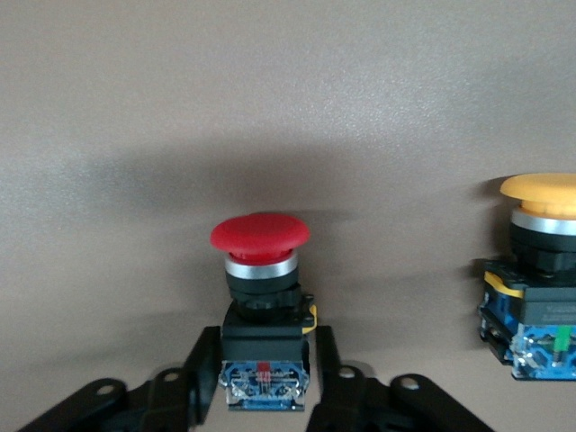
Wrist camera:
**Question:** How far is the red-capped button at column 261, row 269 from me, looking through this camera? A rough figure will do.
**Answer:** about 13 centimetres

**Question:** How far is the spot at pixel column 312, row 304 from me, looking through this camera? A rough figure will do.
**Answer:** about 15 centimetres

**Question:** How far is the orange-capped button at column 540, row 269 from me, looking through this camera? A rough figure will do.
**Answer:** about 13 centimetres

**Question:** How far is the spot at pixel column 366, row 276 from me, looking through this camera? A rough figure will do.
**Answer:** about 16 centimetres

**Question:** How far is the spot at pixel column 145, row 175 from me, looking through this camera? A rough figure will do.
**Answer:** about 15 centimetres

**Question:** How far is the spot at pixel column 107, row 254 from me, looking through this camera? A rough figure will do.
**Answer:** about 16 centimetres

